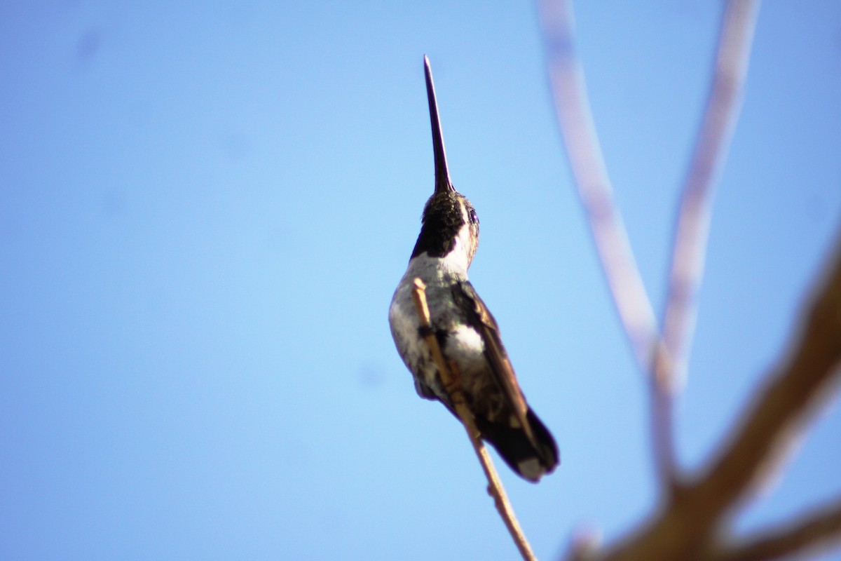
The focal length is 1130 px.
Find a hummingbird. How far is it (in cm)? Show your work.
Location: (462, 325)
Edge pixels: (425, 56), (523, 477)
Apparent size = √((523 - 425)² + (477 - 56)²) = 432 px
Actual size ≈ 10.6 cm
Distance = focal length · actual size / apparent size = 1130 · 10.6 / 432 = 27.7 cm
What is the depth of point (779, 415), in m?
0.127
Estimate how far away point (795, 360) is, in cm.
12.7
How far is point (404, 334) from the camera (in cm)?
27.9
